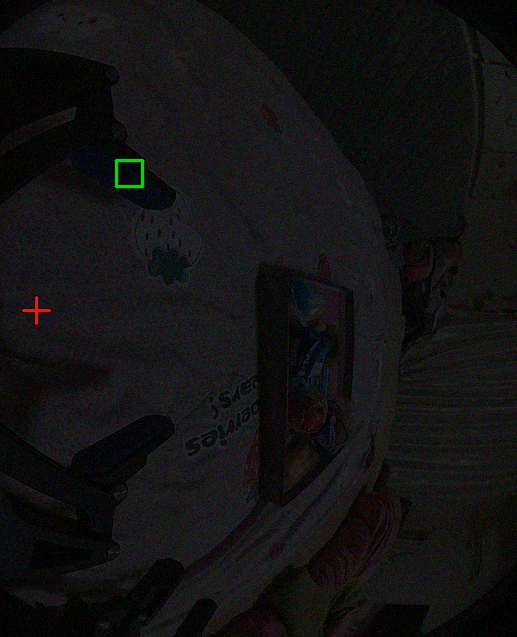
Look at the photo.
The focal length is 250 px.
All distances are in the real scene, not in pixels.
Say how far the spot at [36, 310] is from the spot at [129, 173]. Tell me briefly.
It's about 9.2 cm.
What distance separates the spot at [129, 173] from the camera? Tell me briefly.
It's 7.4 cm away.
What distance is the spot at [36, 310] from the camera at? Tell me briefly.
10.0 cm or so.
